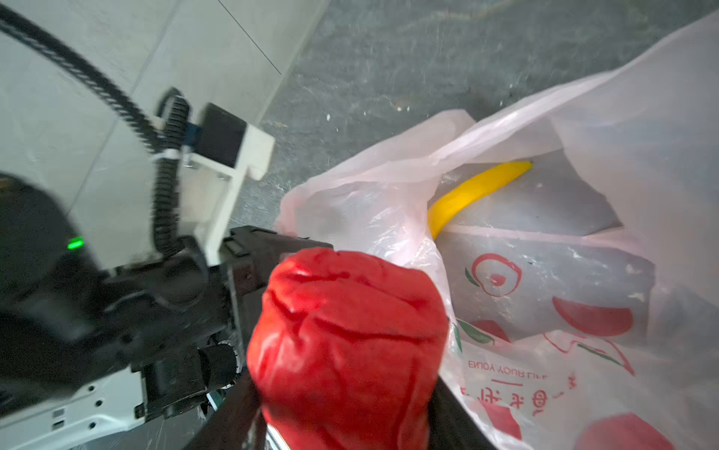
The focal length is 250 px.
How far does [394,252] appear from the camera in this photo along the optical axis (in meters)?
0.253

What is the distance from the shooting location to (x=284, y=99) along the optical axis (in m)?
0.514

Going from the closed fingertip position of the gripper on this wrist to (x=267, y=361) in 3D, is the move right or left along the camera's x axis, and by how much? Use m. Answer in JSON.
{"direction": "left", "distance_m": 0.020}

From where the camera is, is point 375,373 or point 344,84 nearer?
point 375,373

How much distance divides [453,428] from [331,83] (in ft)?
1.656

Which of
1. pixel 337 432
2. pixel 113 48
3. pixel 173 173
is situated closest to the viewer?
pixel 337 432

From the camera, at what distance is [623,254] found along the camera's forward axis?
257 mm

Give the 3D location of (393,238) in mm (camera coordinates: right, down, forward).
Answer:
(48, 12, 250)

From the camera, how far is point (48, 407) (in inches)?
9.91

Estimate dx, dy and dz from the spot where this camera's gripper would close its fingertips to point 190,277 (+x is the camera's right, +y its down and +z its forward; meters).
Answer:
(-0.095, -0.020, 0.063)

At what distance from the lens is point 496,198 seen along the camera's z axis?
31.6 cm

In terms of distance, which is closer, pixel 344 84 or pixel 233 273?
pixel 233 273

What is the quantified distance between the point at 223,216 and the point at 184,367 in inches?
11.16

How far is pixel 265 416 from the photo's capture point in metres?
0.072

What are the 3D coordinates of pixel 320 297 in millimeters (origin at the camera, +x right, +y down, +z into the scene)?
(-7, 20, 74)

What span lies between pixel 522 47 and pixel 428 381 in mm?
432

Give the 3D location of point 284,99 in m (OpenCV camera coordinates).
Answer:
(-0.122, -0.240, 0.514)

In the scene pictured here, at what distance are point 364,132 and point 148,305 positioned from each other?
0.361 metres

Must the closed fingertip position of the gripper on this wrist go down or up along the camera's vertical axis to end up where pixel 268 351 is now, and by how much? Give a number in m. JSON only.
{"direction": "up", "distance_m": 0.017}

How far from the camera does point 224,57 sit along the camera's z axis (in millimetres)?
499

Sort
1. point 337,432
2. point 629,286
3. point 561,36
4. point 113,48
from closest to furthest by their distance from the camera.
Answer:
point 337,432, point 629,286, point 561,36, point 113,48

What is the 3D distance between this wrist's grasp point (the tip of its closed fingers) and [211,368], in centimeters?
39.1

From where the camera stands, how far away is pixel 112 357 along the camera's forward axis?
0.134m

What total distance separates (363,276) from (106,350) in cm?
14.7

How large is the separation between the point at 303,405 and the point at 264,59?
647 millimetres

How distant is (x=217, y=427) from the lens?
62 mm

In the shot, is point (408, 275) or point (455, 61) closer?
point (408, 275)
